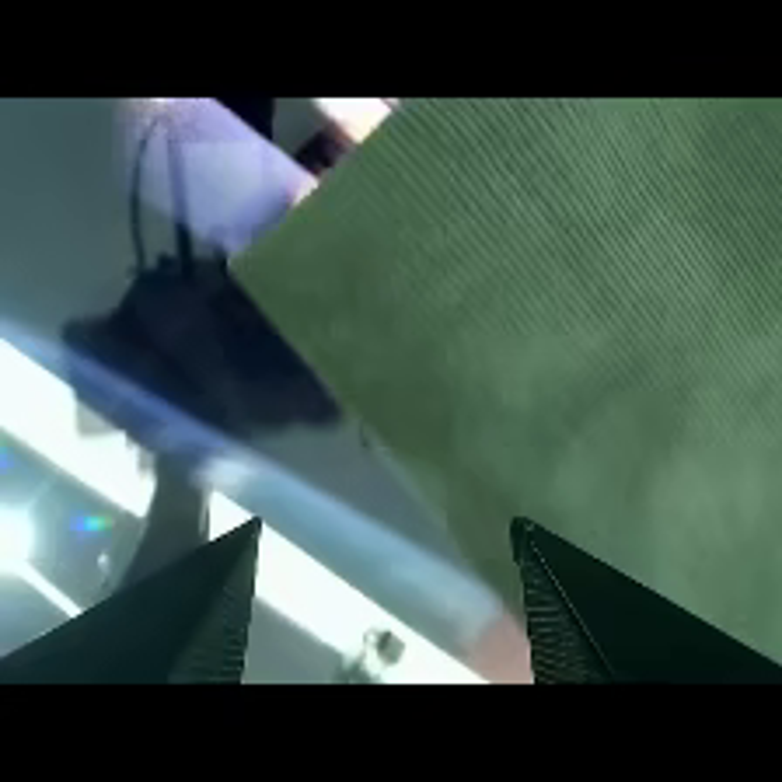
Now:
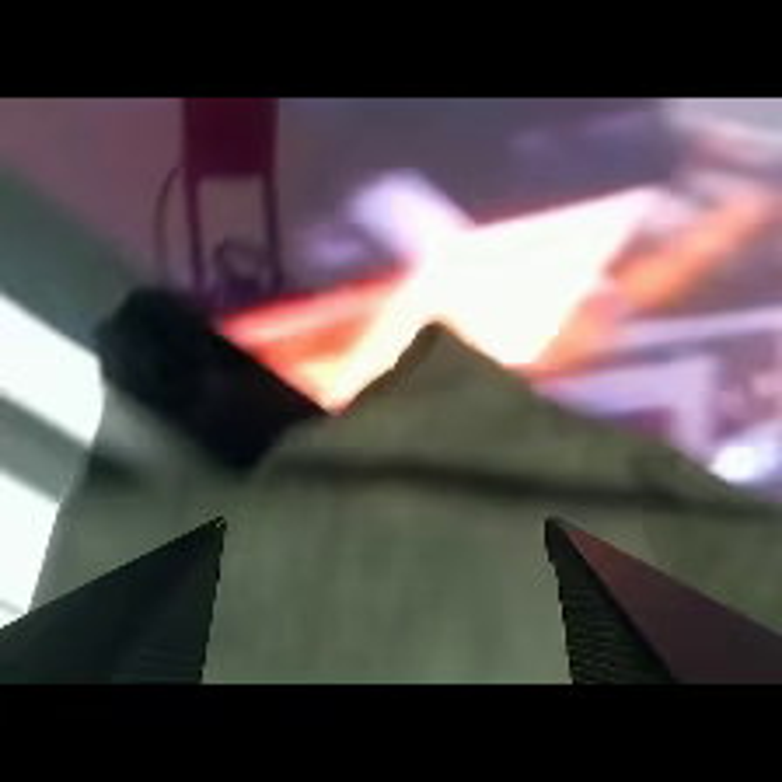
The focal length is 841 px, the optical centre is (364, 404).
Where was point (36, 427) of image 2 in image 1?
out of view
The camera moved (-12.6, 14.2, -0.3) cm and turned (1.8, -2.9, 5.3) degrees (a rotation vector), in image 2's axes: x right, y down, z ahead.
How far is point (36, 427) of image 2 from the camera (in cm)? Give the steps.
Match in image 1: out of view, so can't triangulate
Depth: about 21.7 cm
